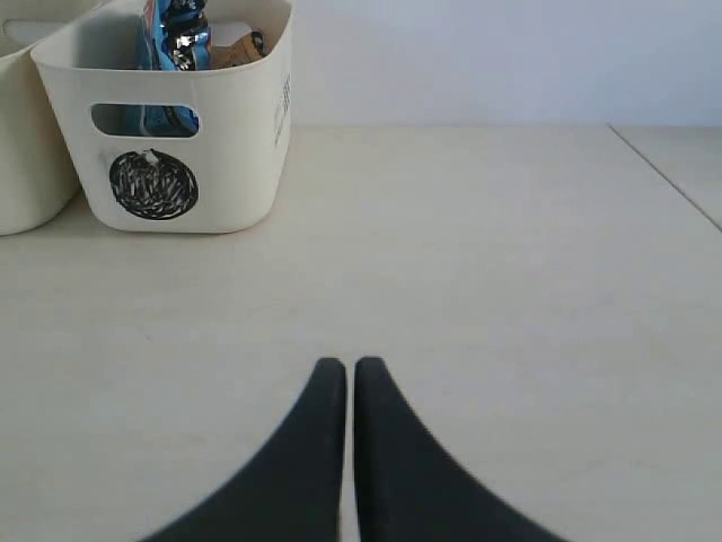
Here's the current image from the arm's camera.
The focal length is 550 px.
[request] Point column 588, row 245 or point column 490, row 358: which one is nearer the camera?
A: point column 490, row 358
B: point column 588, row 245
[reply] A: point column 490, row 358
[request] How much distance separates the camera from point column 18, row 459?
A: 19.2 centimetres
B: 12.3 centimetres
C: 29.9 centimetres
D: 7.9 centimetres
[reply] C: 29.9 centimetres
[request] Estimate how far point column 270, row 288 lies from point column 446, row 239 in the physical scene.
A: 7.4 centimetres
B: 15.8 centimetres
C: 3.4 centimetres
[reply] B: 15.8 centimetres
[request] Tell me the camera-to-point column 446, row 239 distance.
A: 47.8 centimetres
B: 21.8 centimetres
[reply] A: 47.8 centimetres
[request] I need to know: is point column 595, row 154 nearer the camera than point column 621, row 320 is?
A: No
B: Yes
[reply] A: No
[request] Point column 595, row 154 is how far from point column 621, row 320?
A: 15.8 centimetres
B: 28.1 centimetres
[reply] B: 28.1 centimetres
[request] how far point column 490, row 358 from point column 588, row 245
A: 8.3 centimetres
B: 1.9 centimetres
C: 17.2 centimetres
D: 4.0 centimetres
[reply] C: 17.2 centimetres
